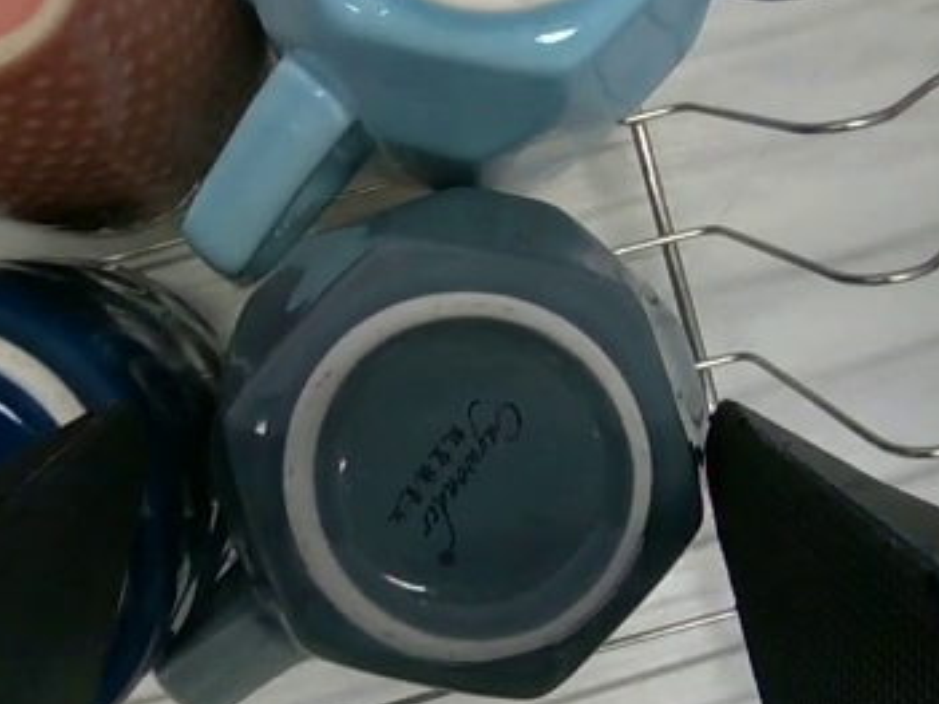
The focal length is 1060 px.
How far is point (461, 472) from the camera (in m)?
0.136
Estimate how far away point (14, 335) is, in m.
0.159
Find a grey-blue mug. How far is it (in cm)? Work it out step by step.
Location: (456, 456)
Edge pixels: (408, 204), (439, 685)
Span in pixels = sqrt((439 - 408)**2 + (685 - 204)**2) = 482 px
Actual span ~ 6.4 cm
Distance from the camera = focal length * actual span / span in pixels = 1060 * 6.4 / 482 = 14.1 cm
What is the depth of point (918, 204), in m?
0.278
